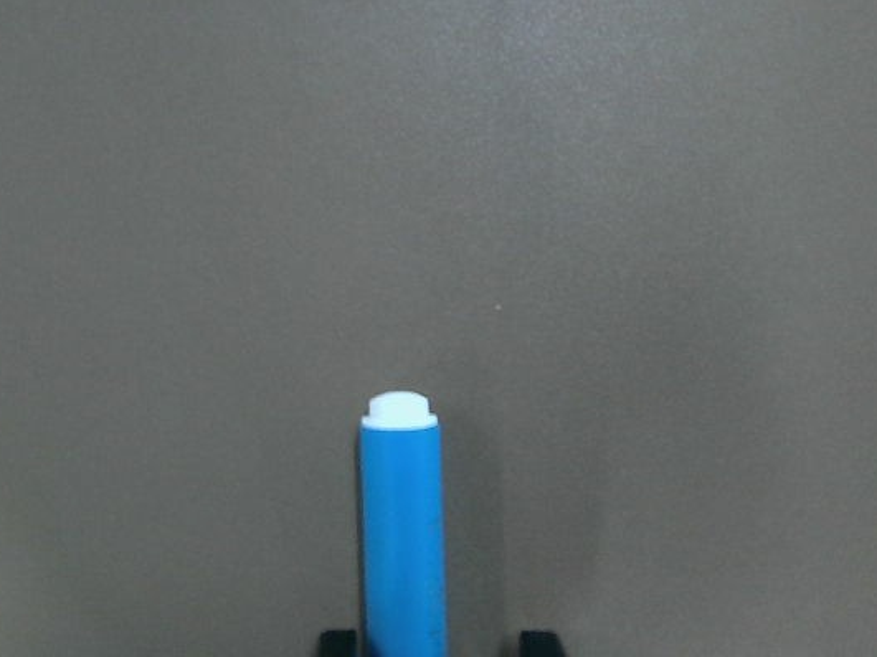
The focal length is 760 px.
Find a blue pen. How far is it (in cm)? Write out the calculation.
Position in the image: (398, 426)
Edge pixels: (364, 525), (441, 523)
Apparent size = sqrt((441 - 364)^2 + (525 - 523)^2) = 77 px
Actual size: about 1.5 cm
Distance from the camera = focal length * actual size / apparent size = 760 * 1.5 / 77 = 14.8 cm
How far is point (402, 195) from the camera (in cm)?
16.6
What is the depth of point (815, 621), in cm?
15.5
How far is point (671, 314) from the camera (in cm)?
16.2
